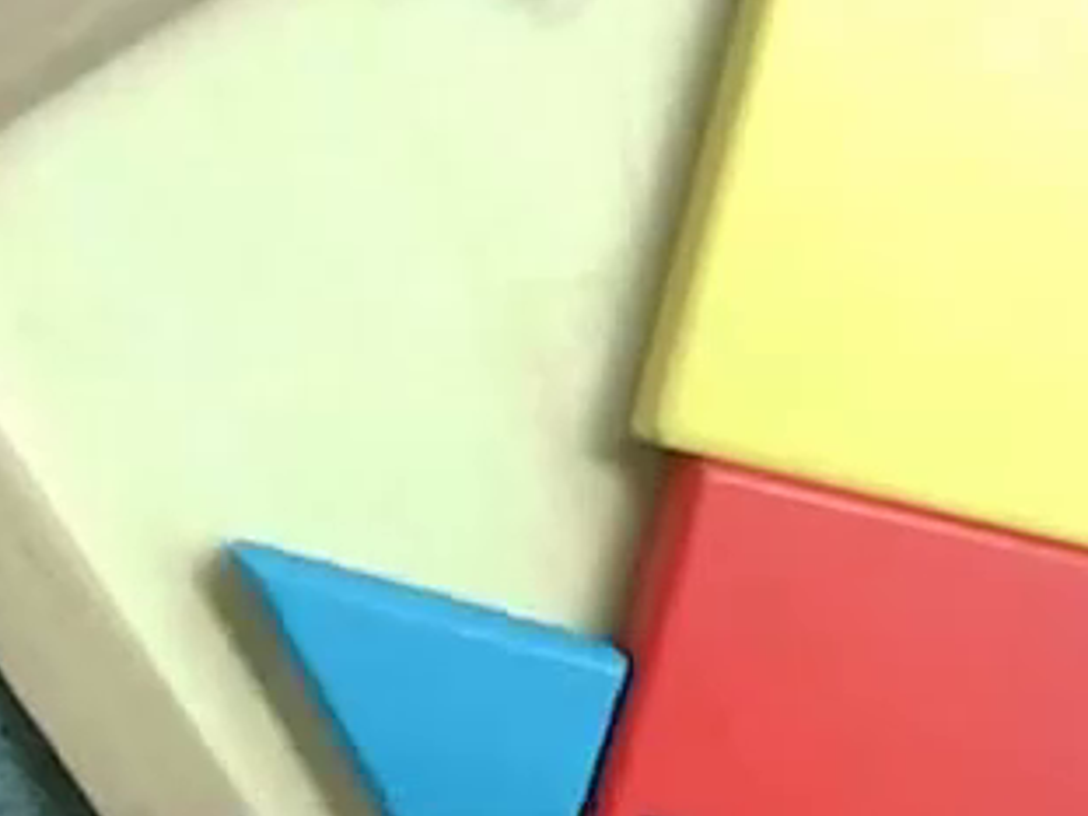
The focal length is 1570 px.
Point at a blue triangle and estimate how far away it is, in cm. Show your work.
Pixel: (446, 737)
Endpoints: (360, 787), (603, 641)
Size in the image = √((603 − 360)² + (787 − 641)²) = 283 px
Actual size ≈ 2.4 cm
Distance = focal length × actual size / size in the image = 1570 × 2.4 / 283 = 13.3 cm
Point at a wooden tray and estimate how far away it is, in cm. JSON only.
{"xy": [43, 618], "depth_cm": 13.0}
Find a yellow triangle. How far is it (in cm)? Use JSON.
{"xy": [1005, 229], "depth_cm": 12.7}
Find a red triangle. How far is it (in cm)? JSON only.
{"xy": [935, 754], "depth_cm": 13.4}
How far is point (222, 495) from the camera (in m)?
0.13
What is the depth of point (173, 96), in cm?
12.5
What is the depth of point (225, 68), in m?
0.12
